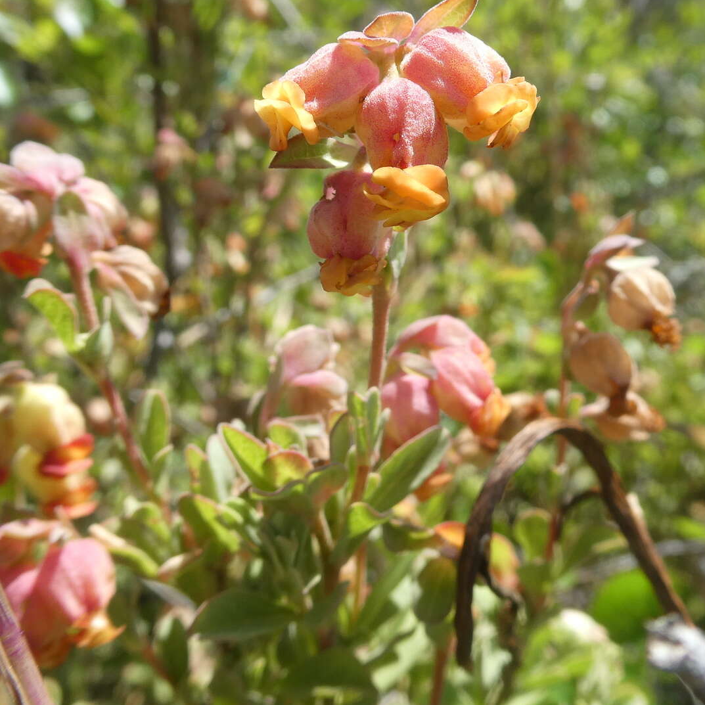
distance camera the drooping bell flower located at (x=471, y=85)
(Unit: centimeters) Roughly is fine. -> 8cm.
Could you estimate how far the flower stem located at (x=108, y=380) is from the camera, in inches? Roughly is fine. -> 4in.
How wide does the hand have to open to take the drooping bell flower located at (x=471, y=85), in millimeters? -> 8mm.
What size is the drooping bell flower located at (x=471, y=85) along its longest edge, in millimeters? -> 13mm.
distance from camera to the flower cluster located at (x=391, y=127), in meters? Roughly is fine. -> 0.08m.
